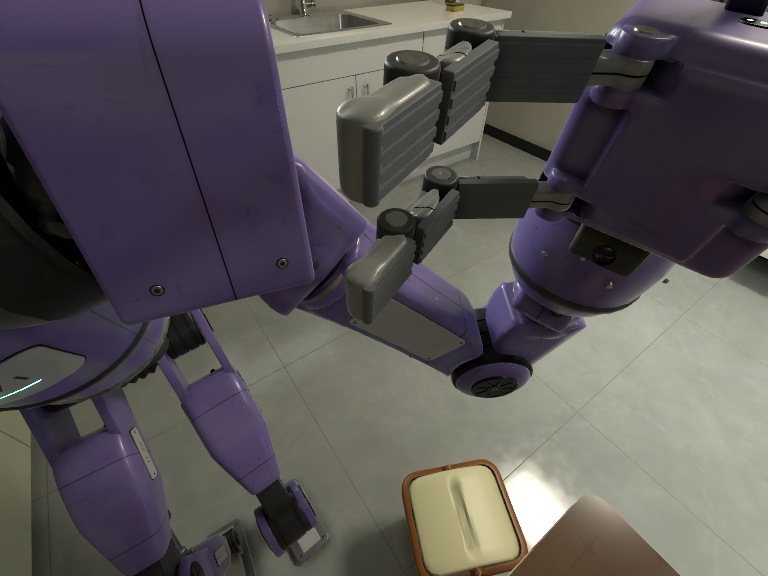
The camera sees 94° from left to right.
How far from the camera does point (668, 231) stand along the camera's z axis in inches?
5.71

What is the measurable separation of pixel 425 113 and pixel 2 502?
4.806 ft

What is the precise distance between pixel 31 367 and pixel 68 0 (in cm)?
26.2

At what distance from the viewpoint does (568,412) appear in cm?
130.7

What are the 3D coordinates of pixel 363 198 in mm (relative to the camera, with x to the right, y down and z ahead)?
(-5, -22, 86)

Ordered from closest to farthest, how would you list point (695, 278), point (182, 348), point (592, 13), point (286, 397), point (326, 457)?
point (182, 348) < point (326, 457) < point (286, 397) < point (695, 278) < point (592, 13)

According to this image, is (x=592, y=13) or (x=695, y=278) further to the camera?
(x=592, y=13)

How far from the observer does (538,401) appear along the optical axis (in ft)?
4.39

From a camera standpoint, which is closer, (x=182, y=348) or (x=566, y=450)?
(x=182, y=348)

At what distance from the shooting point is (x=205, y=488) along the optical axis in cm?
113.1

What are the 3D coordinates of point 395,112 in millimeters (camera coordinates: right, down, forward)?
(2, -38, 76)

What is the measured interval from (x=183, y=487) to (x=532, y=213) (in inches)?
52.41

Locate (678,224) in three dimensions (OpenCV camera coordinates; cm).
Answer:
(11.7, -2.5, 14.1)

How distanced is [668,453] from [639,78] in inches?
60.24

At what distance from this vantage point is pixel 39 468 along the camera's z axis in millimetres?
1173

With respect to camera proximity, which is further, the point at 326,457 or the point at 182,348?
the point at 326,457

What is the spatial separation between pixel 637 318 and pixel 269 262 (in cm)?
187.4

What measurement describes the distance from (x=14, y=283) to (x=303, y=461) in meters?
1.16

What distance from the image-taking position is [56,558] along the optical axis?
1006mm

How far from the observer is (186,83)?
0.497 ft

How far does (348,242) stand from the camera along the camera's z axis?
0.27m

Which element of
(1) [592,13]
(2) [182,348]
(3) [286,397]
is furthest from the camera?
(1) [592,13]

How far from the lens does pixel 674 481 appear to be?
114.4 cm
